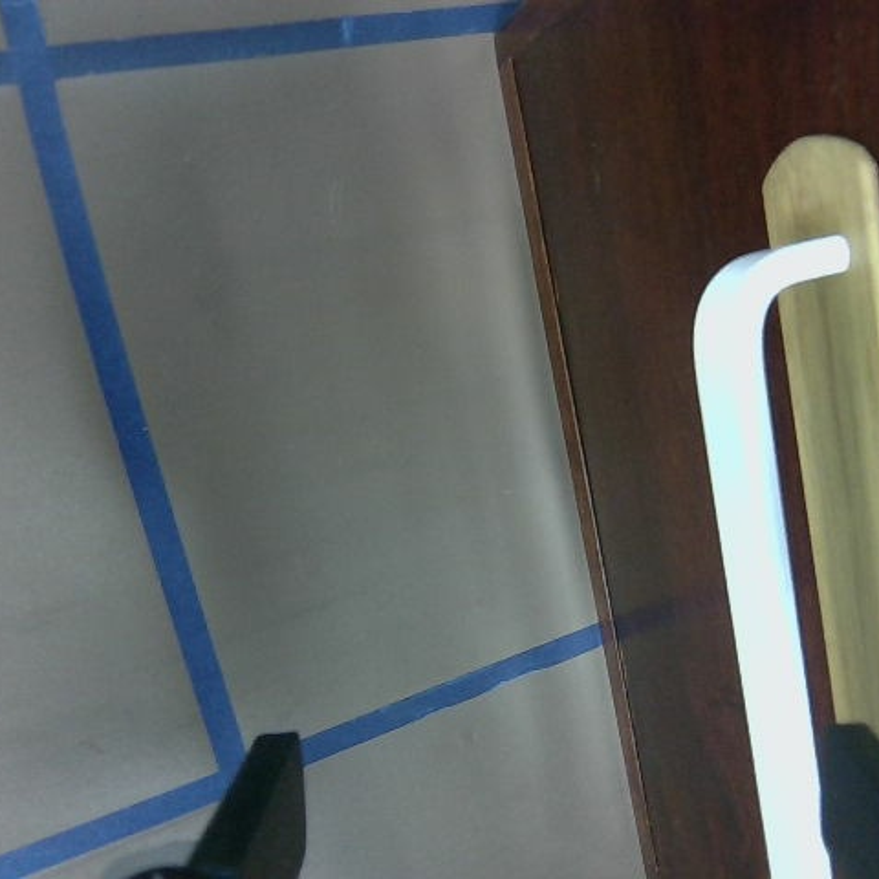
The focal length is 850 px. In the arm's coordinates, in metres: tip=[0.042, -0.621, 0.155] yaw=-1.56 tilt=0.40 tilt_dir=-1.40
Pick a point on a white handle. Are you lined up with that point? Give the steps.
White handle: pixel (738, 293)
Going straight down, the gripper lands at: (361, 586)
Gap right in the picture ≈ 0.037 m
Gap up in the picture ≈ 0.085 m
Picture right, in the arm's axes = (cos(yaw), sin(yaw)) = (cos(-1.56), sin(-1.56)) = (0.011, -1.000)
Picture up, in the arm's axes = (-sin(yaw), cos(yaw)) = (1.000, 0.011)
Move = gap right · picture right + gap up · picture up = 0.037 · (0.011, -1.000) + 0.085 · (1.000, 0.011) = (0.085, -0.036) m
New position = tip + move = (0.042, -0.621) + (0.085, -0.036) = (0.127, -0.657) m
Length of the move = √(0.085² + (-0.036)²) = 0.092 m
Lined up (within 0.02 m)? 0.092 ≥ 0.02, so no
